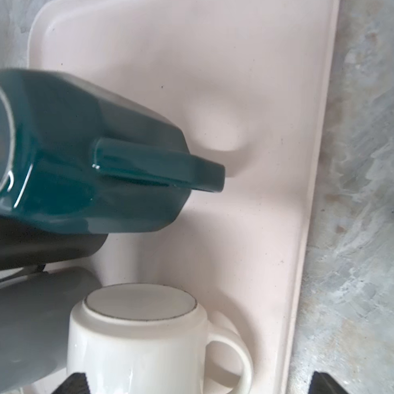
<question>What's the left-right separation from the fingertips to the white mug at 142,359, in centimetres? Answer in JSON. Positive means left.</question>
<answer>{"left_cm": 2.9}</answer>
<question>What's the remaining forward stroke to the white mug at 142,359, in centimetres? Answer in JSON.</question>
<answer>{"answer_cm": 3.2}</answer>
